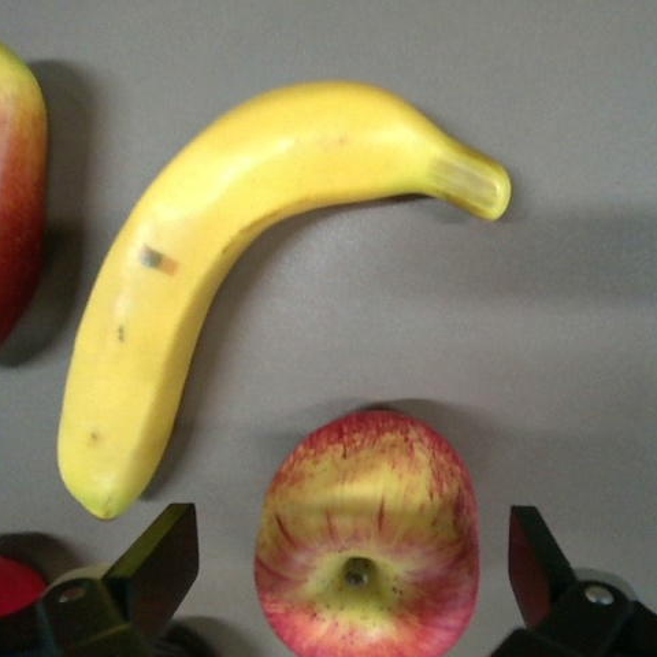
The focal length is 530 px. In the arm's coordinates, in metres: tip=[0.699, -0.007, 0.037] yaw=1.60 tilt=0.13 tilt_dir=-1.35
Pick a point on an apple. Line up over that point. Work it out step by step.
Apple: at (366, 548)
Where the gripper would land: (353, 534)
Error right in the image ~ 0.008 m
Error up in the image ~ 0.008 m (measured in the arm's xy plane; from this camera angle, the point appears below the landing spot)
Image right, in the arm's axes = (cos(yaw), sin(yaw)) = (cos(1.60), sin(1.60)) = (-0.029, 1.000)
Image up, in the arm's axes = (-sin(yaw), cos(yaw)) = (-1.000, -0.029)
Move = error right * image right + error up * image up = 0.008 * (-0.029, 1.000) + 0.008 * (-1.000, -0.029) = (-0.008, 0.008) m
Target = tip + move = (0.699, -0.007) + (-0.008, 0.008) = (0.691, 0.001) m
Distance to move = sqrt((-0.008)**2 + 0.008**2) = 0.011 m
Lined up before moving (within 0.02 m)? 0.011 < 0.02, so yes
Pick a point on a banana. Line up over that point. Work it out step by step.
Banana: at (218, 260)
Where the gripper would land: (353, 534)
Error right in the image ~ -0.042 m
Error up in the image ~ 0.085 m
Image right, in the arm's axes = (cos(yaw), sin(yaw)) = (cos(1.60), sin(1.60)) = (-0.029, 1.000)
Image up, in the arm's axes = (-sin(yaw), cos(yaw)) = (-1.000, -0.029)
Move = error right * image right + error up * image up = -0.042 * (-0.029, 1.000) + 0.085 * (-1.000, -0.029) = (-0.084, -0.044) m
Target = tip + move = (0.699, -0.007) + (-0.084, -0.044) = (0.615, -0.051) m
Distance to move = sqrt((-0.084)**2 + (-0.044)**2) = 0.095 m
Lined up before moving (within 0.02 m)? 0.095 >= 0.02, so no
